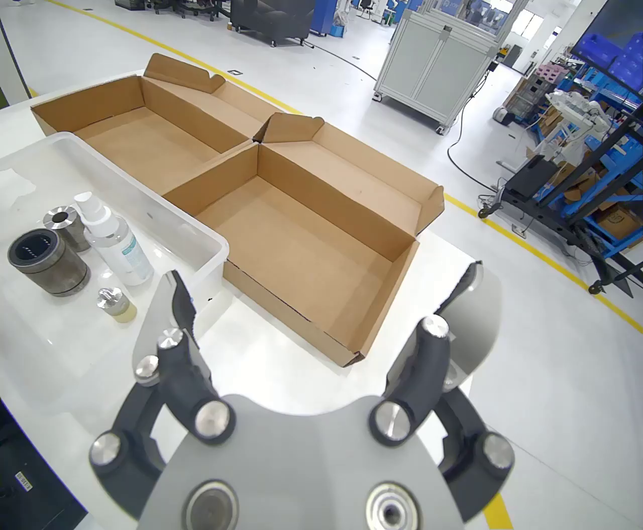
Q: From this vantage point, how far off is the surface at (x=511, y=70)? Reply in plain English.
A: I'd say 4.54 meters.
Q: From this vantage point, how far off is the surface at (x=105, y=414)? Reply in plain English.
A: I'd say 0.23 meters.
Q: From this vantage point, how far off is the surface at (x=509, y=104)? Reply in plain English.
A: I'd say 3.28 meters.
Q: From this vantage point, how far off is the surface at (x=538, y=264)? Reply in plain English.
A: I'd say 1.54 meters.
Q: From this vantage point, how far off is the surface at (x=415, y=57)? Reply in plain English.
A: I'd say 2.07 meters.
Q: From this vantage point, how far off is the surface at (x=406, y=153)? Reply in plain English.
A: I'd say 1.95 meters.
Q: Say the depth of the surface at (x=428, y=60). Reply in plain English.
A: Depth: 2.04 meters.
